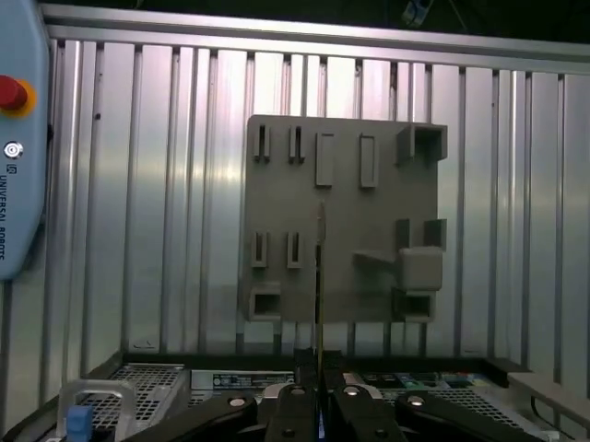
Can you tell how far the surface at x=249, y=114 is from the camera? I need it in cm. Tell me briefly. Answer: The camera is separated from the surface at x=249, y=114 by 39.4 cm.
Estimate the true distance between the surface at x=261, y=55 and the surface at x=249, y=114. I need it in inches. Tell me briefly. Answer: The 3D distance between the surface at x=261, y=55 and the surface at x=249, y=114 comes to 2.6 in.
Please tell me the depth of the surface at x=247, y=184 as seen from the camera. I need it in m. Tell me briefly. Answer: In this image, the depth of the surface at x=247, y=184 is roughly 0.383 m.
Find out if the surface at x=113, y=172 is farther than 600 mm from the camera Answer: no
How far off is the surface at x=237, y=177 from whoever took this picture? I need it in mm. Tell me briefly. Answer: Seen from the camera, the surface at x=237, y=177 lies at a depth of 389 mm.
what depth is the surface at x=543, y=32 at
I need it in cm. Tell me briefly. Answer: Seen from the camera, the surface at x=543, y=32 lies at a depth of 129.4 cm.
